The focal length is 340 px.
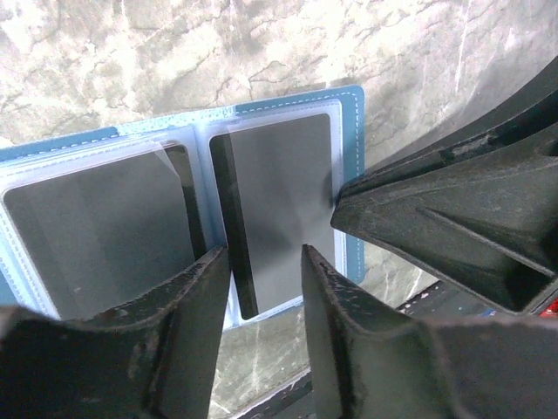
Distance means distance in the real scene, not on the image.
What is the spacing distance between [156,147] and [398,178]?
0.321 feet

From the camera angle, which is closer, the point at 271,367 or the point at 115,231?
the point at 115,231

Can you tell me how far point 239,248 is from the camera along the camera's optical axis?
5.70 inches

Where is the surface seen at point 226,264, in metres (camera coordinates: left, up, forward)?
(0.021, -0.021, 0.138)

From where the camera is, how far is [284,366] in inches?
7.81

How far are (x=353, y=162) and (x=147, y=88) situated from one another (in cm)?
9.3

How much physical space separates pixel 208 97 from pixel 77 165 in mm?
51

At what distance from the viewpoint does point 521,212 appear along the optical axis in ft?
0.390

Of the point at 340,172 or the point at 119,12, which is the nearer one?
the point at 119,12

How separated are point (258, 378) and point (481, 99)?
0.198 metres

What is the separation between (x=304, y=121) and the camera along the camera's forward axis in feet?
0.459

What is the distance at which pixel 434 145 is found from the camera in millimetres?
142

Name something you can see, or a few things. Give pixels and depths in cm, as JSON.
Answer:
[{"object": "card holder", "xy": [352, 131], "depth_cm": 15.4}]

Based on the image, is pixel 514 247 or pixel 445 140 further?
pixel 445 140

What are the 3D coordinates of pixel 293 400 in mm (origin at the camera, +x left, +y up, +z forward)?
(-9, -117, 211)

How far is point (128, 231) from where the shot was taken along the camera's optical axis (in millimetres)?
118

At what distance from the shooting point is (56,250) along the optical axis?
0.108m

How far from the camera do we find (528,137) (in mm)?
110
